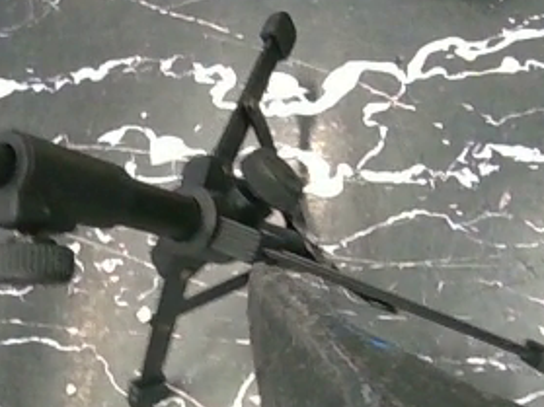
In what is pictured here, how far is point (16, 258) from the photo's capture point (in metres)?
0.175

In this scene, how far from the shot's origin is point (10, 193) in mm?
171

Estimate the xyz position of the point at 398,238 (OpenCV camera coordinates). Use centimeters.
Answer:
(5.2, 1.5, 34.0)

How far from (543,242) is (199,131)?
155 mm

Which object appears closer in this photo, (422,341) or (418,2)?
(422,341)

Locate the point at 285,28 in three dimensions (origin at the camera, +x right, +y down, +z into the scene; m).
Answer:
(0.005, -0.071, 0.315)

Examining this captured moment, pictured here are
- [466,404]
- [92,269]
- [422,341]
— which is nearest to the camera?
[466,404]

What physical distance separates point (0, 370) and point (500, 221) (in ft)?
0.766

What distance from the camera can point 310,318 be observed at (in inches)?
4.50

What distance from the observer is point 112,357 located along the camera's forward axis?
346 mm

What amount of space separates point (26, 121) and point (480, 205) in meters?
0.223

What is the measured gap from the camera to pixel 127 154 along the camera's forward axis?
37.2cm

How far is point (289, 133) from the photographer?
36.1 centimetres

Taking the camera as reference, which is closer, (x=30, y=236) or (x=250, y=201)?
(x=30, y=236)

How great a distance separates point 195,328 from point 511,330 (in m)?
0.128

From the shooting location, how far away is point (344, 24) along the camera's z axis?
1.218 feet

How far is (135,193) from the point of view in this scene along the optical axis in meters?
0.204

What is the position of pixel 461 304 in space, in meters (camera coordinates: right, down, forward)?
(0.074, 0.041, 0.329)

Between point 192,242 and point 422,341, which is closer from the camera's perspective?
point 192,242

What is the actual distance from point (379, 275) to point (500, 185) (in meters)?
0.062

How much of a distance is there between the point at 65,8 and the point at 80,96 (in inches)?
2.18

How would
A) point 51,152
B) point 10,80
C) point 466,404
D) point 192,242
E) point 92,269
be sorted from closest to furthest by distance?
1. point 466,404
2. point 51,152
3. point 192,242
4. point 92,269
5. point 10,80

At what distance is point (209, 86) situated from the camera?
0.375 m
